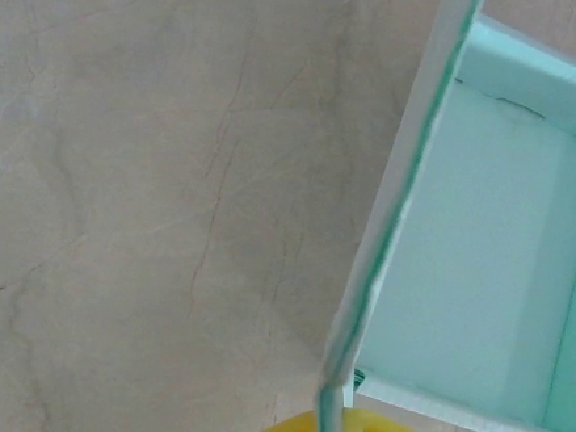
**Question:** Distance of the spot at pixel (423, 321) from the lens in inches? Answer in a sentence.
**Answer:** The camera is separated from the spot at pixel (423, 321) by 8.4 inches.

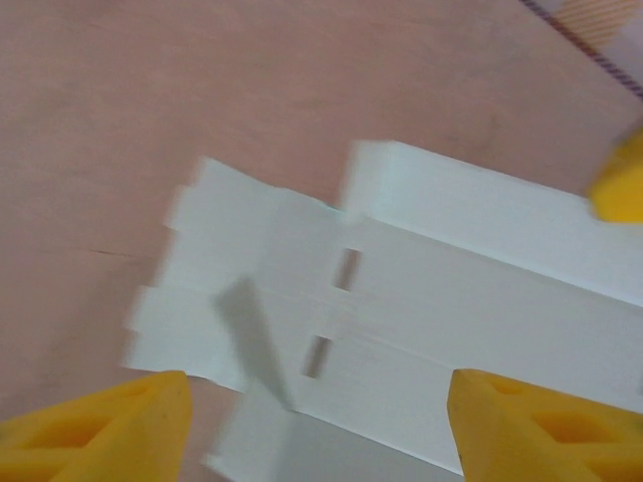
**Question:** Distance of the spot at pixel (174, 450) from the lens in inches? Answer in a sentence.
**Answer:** The camera is separated from the spot at pixel (174, 450) by 3.3 inches.

